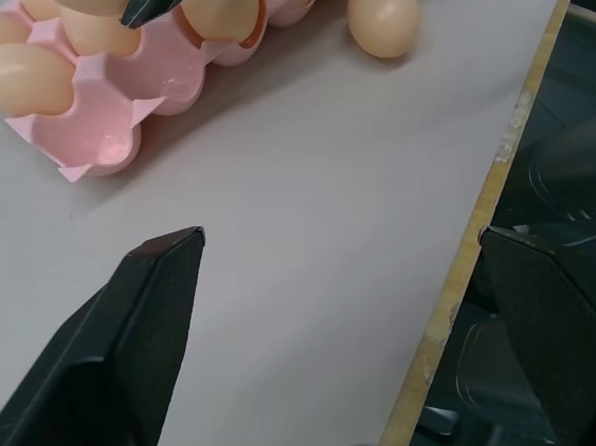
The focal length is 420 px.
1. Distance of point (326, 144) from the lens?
I'd estimate 21.4 centimetres.
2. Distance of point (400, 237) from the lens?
I'd estimate 18.8 centimetres.
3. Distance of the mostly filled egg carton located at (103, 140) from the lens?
I'd estimate 21.3 centimetres.
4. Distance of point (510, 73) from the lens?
I'd estimate 22.6 centimetres.
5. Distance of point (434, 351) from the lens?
I'd estimate 16.6 centimetres.
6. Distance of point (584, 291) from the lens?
I'd estimate 6.8 centimetres.
